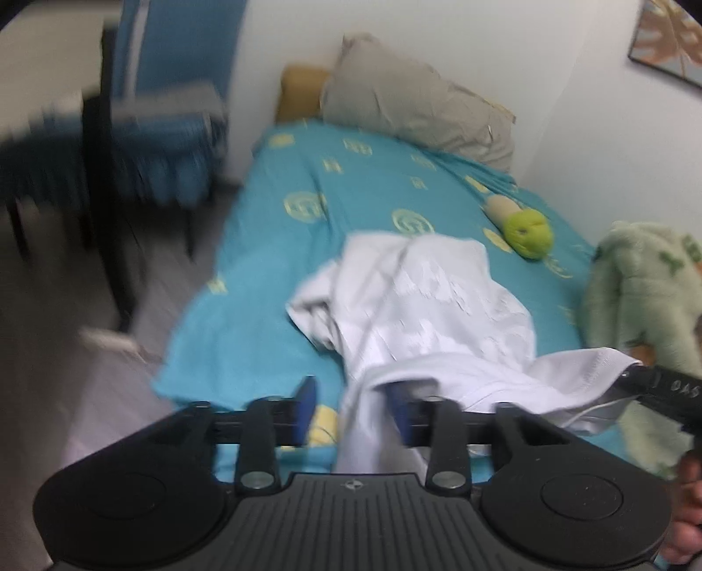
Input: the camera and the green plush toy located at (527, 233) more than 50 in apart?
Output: No.
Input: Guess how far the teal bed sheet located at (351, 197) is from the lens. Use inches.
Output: Somewhere near 21.5 in.
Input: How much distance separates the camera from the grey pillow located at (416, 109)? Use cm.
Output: Maybe 86.6 cm.
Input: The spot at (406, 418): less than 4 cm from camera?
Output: No.
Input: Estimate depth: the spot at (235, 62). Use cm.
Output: Depth: 84.9 cm.
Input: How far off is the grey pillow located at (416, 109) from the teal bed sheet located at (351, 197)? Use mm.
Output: Best guess: 559 mm.
